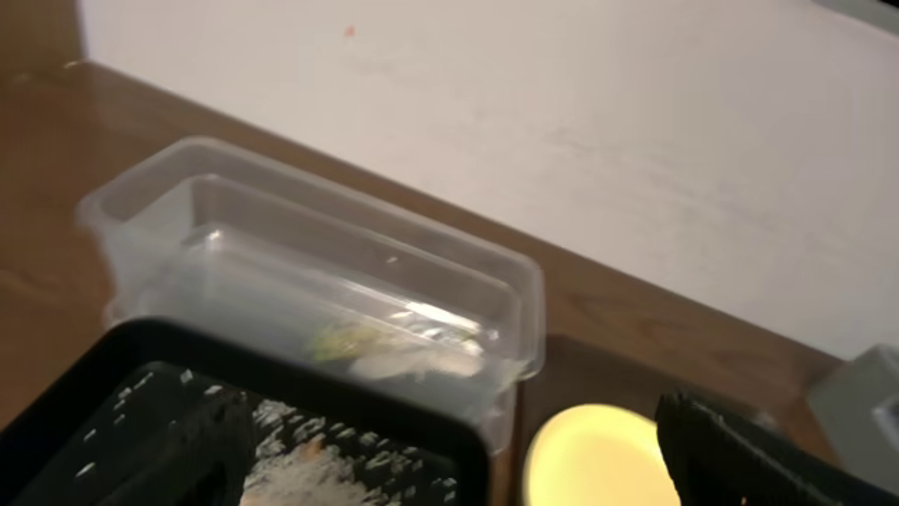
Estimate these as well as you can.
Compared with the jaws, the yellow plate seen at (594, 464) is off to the right.
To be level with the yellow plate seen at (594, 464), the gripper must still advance 0.190 m.
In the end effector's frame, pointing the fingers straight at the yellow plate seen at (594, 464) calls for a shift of 0.118 m right and 0.249 m down.
